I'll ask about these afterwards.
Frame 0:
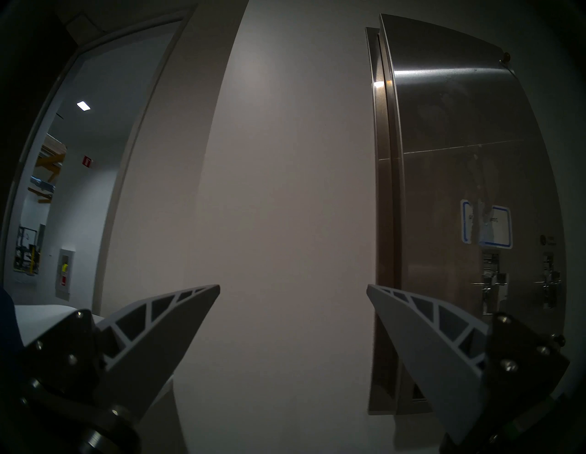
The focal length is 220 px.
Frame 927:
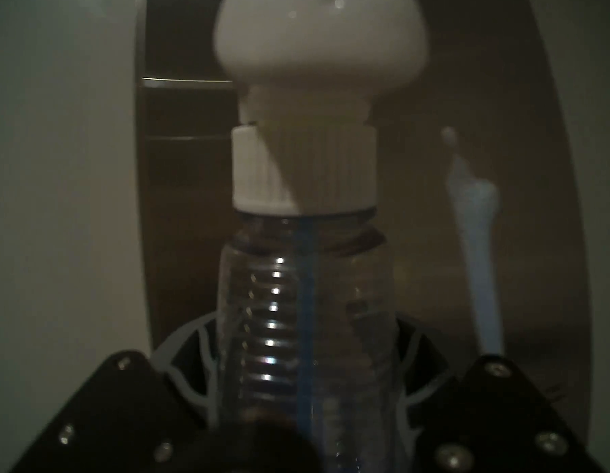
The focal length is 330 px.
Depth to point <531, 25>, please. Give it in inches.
8.6
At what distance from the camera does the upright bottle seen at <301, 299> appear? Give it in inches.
3.0
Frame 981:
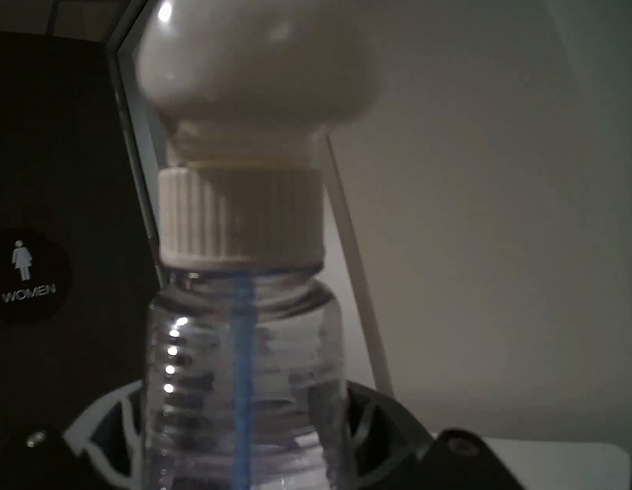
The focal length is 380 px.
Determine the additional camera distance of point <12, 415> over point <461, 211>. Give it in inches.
10.3
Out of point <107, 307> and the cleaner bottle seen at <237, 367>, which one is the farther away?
point <107, 307>
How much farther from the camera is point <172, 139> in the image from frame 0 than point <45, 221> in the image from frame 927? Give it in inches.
18.3
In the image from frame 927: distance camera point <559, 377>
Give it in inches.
8.2
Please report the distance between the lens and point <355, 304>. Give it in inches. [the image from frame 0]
11.5
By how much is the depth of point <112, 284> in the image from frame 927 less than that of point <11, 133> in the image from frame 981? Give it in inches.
31.8
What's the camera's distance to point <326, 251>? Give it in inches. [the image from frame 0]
12.2
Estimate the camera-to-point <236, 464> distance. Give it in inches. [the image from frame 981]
2.8
